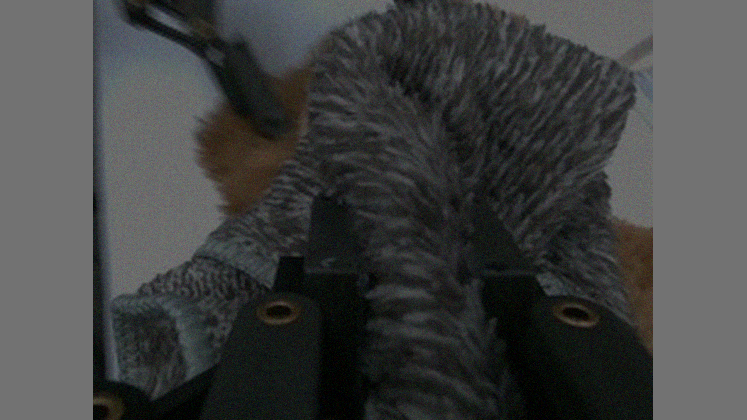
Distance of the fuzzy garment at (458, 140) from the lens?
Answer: about 10.2 cm
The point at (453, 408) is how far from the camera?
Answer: about 6.8 cm
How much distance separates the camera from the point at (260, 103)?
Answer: about 17.0 cm
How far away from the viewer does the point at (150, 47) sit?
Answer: about 30.5 cm
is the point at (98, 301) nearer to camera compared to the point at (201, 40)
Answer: no
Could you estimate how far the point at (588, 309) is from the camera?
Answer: about 7.3 cm
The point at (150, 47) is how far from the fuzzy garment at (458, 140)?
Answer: about 26.5 cm
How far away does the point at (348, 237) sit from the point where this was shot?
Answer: about 8.4 cm
